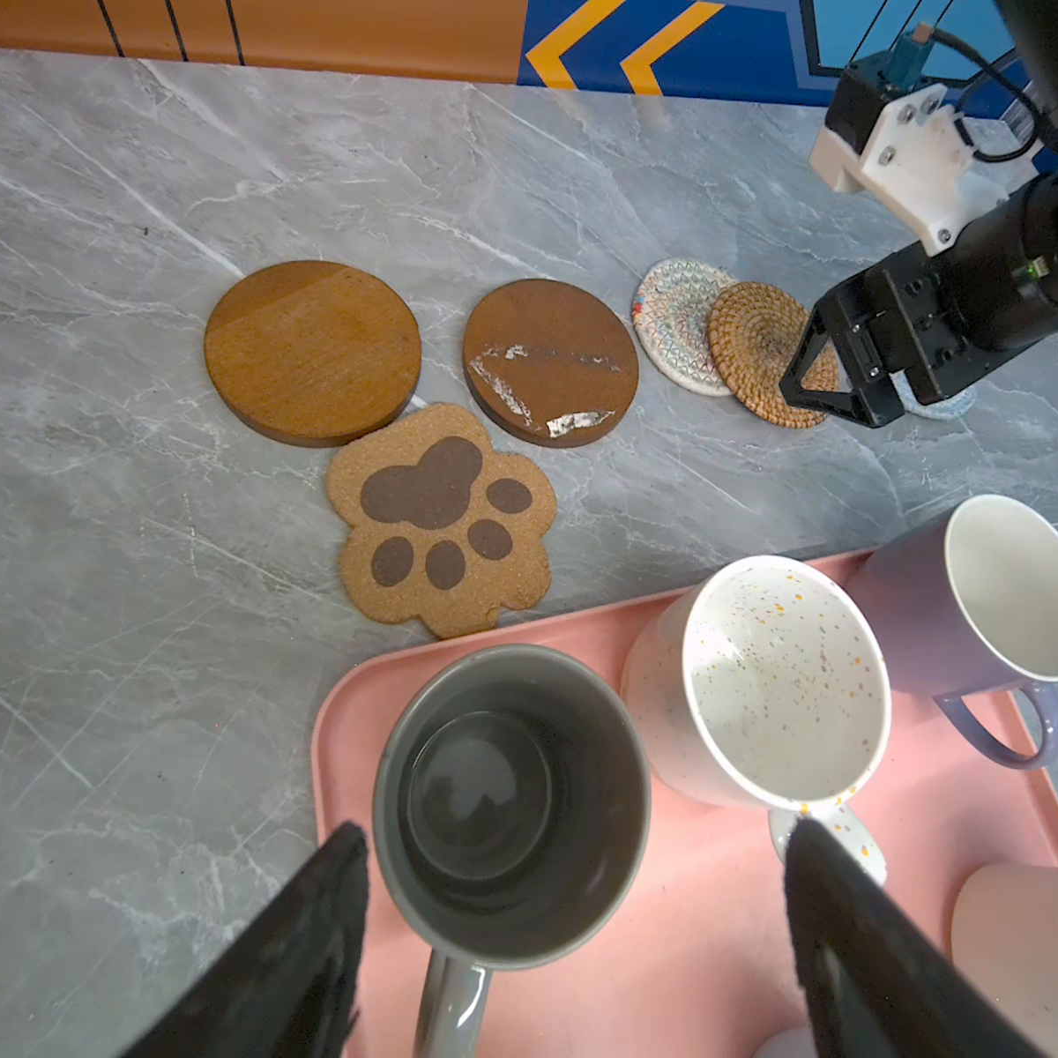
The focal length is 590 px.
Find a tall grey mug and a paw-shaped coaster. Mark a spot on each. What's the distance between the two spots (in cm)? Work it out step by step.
Tall grey mug: at (511, 805), depth ~ 26.9 cm
Paw-shaped coaster: at (441, 518), depth ~ 31.3 cm
Offset in the image plane ~ 12.8 cm
Depth offset = 31.3 - 26.9 = 4.4 cm
Distance = sqrt(offset in the image plane**2 + depth offset**2) = sqrt(12.8**2 + 4.4**2) = 13.5 cm
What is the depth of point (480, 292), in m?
0.38
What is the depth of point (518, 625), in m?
0.29
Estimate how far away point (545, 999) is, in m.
0.25
